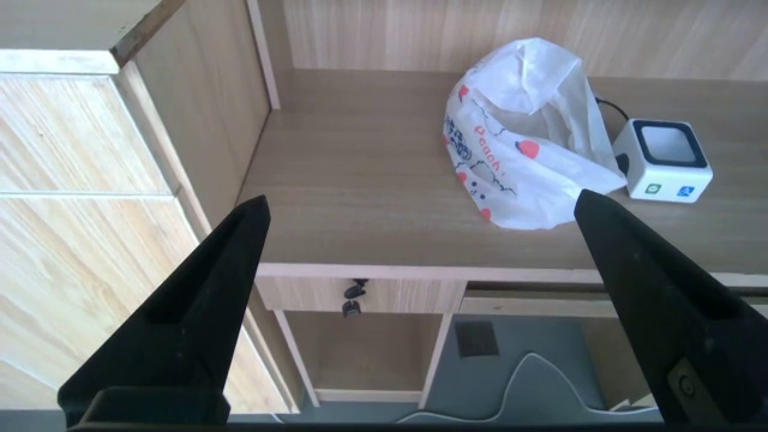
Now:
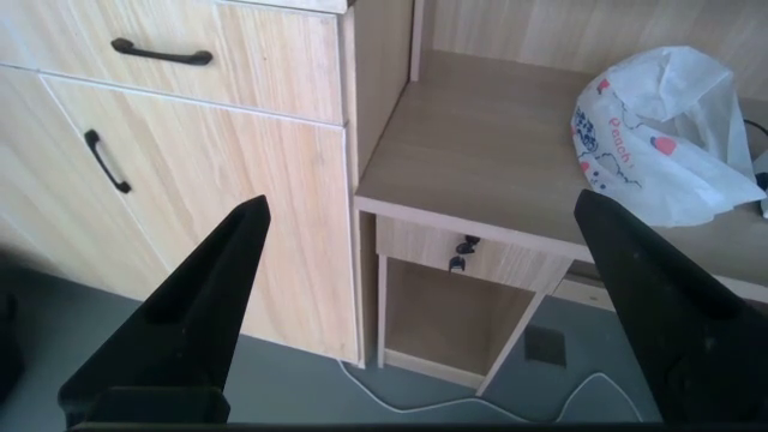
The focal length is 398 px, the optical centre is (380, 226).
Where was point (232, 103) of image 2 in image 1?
[23, 190]
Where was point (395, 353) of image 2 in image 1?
[327, 391]
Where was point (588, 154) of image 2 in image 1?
[463, 164]
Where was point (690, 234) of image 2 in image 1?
[568, 233]
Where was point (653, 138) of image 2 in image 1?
[517, 143]
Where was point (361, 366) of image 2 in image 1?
[295, 411]
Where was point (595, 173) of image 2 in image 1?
[473, 183]
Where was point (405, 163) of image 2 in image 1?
[272, 210]
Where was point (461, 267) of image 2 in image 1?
[356, 309]
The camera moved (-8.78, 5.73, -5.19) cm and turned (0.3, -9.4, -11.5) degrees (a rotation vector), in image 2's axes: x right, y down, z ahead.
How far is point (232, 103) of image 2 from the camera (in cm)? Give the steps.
Same point in image 1: (23, 190)
Lens distortion: small
Corrected for the turn = (23, 190) rotated by (-0.3, 9.4, 11.5) degrees = (138, 140)
Parallax in x = 138 - 232 = -94 px
Pixels from centre = 138 - 380 = -242 px
Depth = (focal length * move right - pixels from centre * move ahead) / parallax = (398 * (-8.78) - (-242) * (-5.19)) / (-94) = (-3494.44 - 1255.98) / (-94) = -4750.42 / (-94) = 50.5 cm
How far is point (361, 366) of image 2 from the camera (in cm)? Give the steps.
Same point in image 1: (295, 411)
Lens distortion: small
Corrected for the turn = (295, 411) rotated by (-0.3, 9.4, 11.5) degrees = (327, 395)
Parallax in x = 327 - 361 = -34 px
Pixels from centre = 327 - 380 = -53 px
Depth = (focal length * move right - pixels from centre * move ahead) / parallax = (398 * (-8.78) - (-53) * (-5.19)) / (-34) = (-3494.44 - 275.07) / (-34) = -3769.51 / (-34) = 110.9 cm
